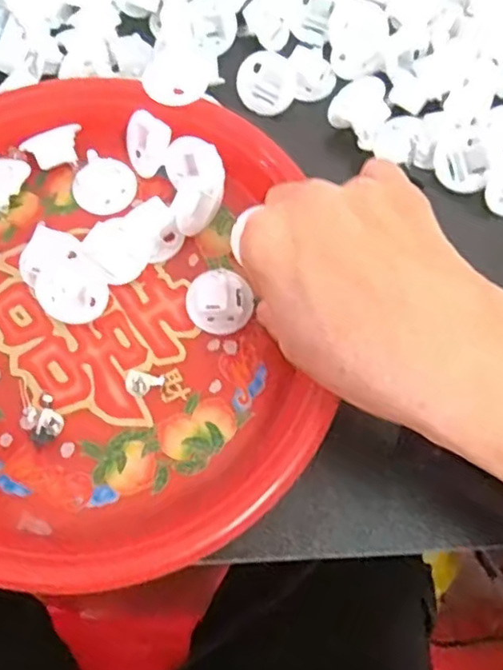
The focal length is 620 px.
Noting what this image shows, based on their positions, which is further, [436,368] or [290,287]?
[290,287]

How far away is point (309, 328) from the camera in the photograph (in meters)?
0.211

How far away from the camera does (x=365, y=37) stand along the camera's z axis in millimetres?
352

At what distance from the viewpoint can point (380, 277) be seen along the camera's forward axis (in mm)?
201

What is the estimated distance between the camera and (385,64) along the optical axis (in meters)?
0.351

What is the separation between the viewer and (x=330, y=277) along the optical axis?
20.5 centimetres

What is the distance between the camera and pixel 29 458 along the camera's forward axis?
0.278 m

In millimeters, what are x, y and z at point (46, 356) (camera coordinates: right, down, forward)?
(-99, 10, 294)

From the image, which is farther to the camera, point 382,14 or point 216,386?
point 382,14

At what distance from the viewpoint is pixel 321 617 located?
0.463m

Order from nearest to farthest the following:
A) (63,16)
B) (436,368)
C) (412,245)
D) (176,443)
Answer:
(436,368) < (412,245) < (176,443) < (63,16)

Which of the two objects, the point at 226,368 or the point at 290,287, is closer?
the point at 290,287

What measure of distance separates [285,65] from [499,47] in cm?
12.6

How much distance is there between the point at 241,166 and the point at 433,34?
0.487 feet

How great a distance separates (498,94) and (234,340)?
0.686 ft

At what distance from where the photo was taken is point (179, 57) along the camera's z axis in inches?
12.78

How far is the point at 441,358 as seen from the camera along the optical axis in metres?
0.188

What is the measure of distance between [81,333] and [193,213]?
8.1 cm

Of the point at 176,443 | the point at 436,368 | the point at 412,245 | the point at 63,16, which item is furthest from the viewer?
the point at 63,16

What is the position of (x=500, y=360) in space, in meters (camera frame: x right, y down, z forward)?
(0.073, 0.007, 0.185)

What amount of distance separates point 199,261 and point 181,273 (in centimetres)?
1.1

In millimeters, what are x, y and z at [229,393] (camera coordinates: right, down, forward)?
(-11, 28, 295)

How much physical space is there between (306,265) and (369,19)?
219 mm
